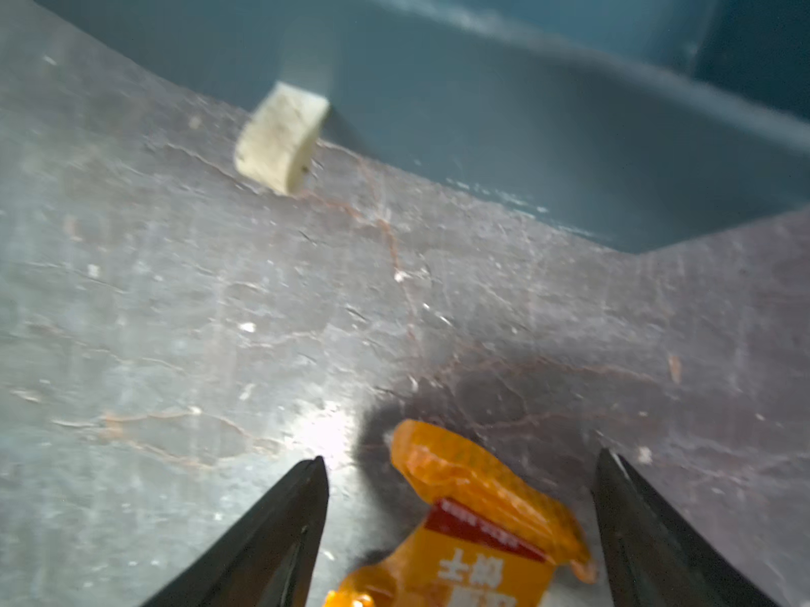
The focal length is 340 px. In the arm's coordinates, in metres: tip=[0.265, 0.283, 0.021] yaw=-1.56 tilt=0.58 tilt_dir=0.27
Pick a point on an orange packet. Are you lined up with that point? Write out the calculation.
Orange packet: pixel (491, 542)
Where the gripper would land: (457, 488)
Gap right in the image ≈ 0.009 m
Gap up in the image ≈ -0.011 m
Image right, in the arm's axes = (cos(yaw), sin(yaw)) = (cos(-1.56), sin(-1.56)) = (0.011, -1.000)
Image up, in the arm's axes = (-sin(yaw), cos(yaw)) = (1.000, 0.011)
Move = gap right × image right + gap up × image up = 0.009 × (0.011, -1.000) + (-0.011) × (1.000, 0.011) = (-0.011, -0.009) m
Goal = tip + move = (0.265, 0.283) + (-0.011, -0.009) = (0.254, 0.274) m
Distance to move = √((-0.011)² + (-0.009)²) = 0.014 m
Lined up (within 0.02 m)? 0.014 < 0.02, so yes
